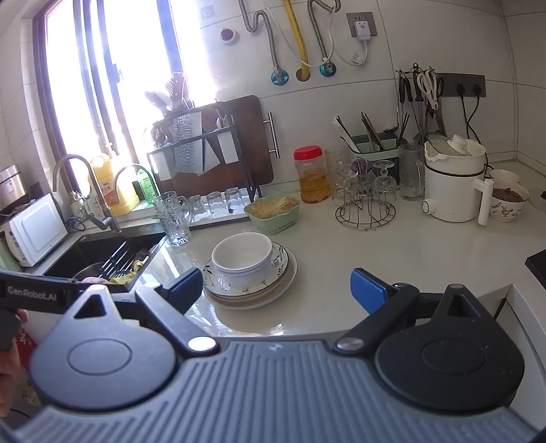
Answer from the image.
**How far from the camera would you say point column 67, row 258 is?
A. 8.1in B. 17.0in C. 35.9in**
C

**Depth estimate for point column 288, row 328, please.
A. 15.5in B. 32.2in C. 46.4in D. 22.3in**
A

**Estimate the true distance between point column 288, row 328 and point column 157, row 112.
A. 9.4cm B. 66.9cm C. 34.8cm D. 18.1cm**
B

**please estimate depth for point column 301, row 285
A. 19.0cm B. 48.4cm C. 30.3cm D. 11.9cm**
B

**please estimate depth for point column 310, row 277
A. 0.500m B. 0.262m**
A

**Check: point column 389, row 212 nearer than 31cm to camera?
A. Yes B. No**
B

